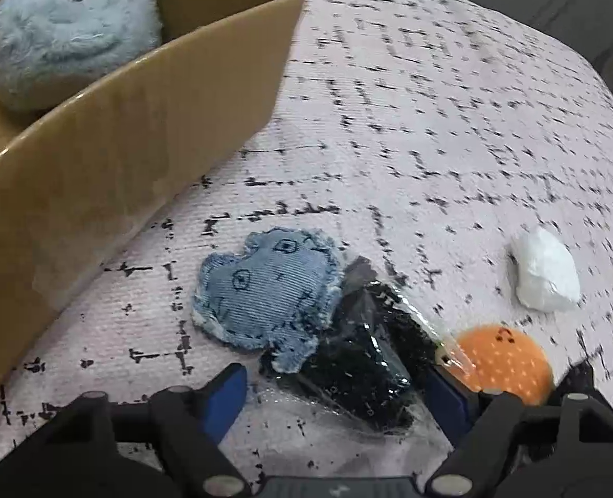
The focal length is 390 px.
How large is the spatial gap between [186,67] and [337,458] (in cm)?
15.4

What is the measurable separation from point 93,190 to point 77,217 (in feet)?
0.03

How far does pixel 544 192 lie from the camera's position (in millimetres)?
258

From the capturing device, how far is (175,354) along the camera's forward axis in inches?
5.90

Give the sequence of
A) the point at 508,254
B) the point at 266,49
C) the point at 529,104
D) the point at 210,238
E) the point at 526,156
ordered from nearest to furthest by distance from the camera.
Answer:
the point at 266,49
the point at 210,238
the point at 508,254
the point at 526,156
the point at 529,104

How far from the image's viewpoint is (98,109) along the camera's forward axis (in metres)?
0.09

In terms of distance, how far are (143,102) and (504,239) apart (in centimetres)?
21.4

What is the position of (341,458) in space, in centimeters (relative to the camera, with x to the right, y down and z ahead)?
(1.3, 8.7, 14.5)

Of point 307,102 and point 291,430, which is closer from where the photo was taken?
point 291,430

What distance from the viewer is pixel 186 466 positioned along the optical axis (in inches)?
2.49

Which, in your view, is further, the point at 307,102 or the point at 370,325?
the point at 307,102

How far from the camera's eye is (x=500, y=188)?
241 millimetres

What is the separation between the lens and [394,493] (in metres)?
0.05

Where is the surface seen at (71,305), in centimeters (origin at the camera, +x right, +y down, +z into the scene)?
(-10.1, 2.2, 14.4)

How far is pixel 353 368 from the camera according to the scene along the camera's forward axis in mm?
142

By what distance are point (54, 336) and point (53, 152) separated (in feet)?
0.30

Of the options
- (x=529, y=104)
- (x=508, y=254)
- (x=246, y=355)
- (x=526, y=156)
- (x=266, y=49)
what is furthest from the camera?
(x=529, y=104)

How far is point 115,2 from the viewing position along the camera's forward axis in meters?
0.14

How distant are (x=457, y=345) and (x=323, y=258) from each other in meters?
0.07

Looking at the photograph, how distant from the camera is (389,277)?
195 mm

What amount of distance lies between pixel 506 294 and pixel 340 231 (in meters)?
0.11

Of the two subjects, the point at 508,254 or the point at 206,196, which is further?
the point at 508,254

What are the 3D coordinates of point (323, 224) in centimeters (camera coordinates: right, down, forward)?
(0.8, -1.3, 19.9)
